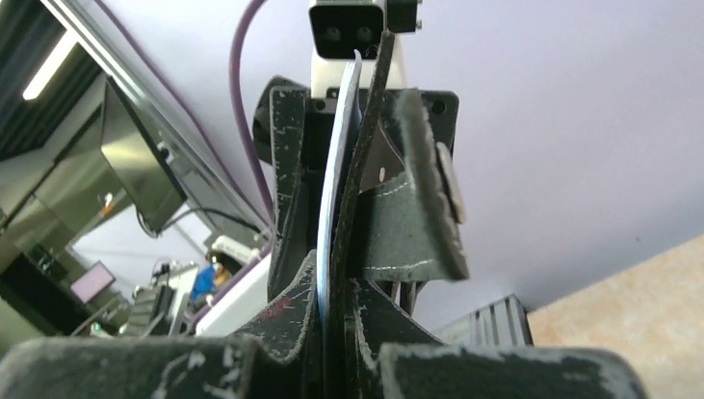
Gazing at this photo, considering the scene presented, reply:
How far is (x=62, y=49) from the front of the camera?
3.10m

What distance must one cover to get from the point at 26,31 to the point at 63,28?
284 millimetres

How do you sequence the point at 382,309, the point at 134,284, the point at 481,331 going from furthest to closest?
the point at 134,284
the point at 481,331
the point at 382,309

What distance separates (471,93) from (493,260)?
289 millimetres

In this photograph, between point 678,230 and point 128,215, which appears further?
point 128,215

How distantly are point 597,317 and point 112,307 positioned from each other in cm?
367.0

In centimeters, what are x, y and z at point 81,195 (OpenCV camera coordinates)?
(-269.0, -4.4, 408.4)

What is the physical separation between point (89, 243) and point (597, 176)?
3772 millimetres

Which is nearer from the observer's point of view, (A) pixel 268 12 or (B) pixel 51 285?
(A) pixel 268 12

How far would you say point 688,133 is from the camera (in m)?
0.57

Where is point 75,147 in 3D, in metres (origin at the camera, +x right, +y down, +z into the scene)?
(-2.729, -0.509, 4.056)

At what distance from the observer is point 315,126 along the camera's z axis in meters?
0.25

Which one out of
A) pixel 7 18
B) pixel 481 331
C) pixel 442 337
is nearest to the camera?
pixel 481 331

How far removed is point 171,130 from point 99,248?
3263 millimetres

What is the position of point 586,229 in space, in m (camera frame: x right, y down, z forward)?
(0.372, 0.048, 0.658)

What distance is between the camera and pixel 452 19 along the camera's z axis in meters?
0.58

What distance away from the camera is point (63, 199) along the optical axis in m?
4.10

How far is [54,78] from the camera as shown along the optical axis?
11.201 feet

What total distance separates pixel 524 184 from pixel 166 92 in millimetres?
617

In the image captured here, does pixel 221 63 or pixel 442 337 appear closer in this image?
pixel 221 63

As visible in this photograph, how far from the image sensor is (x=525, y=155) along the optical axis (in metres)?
0.63

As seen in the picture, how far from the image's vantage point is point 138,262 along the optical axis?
3.53 metres

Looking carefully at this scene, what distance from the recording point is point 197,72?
0.69 metres
